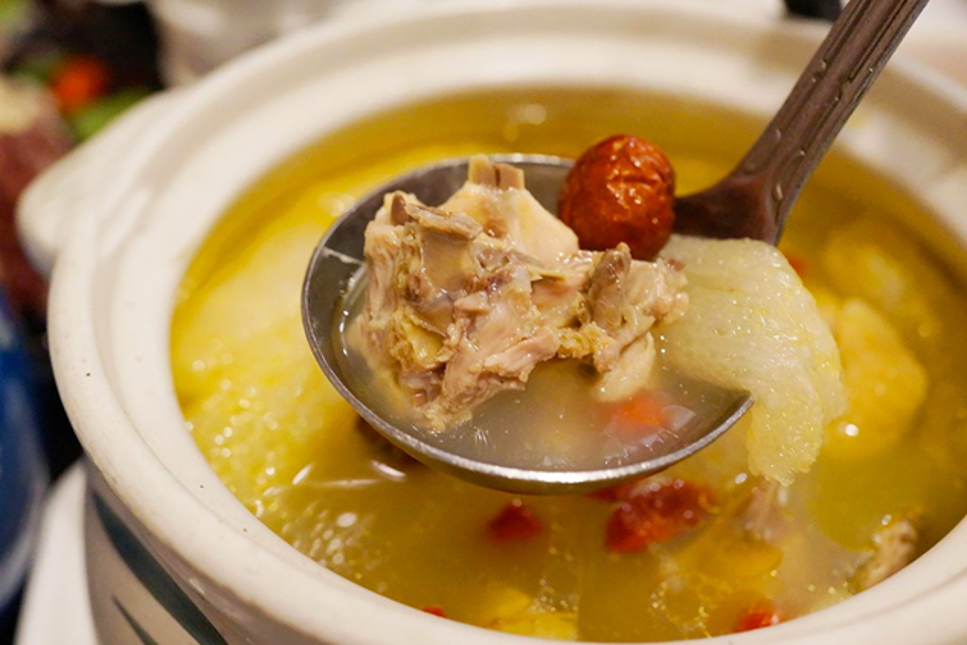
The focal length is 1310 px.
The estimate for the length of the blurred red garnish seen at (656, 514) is 0.9 inches.
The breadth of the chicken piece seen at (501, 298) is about 2.3 inches.
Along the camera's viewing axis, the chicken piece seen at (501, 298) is 9.5 inches out.
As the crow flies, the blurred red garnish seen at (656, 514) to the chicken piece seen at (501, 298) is 2.3 inches.
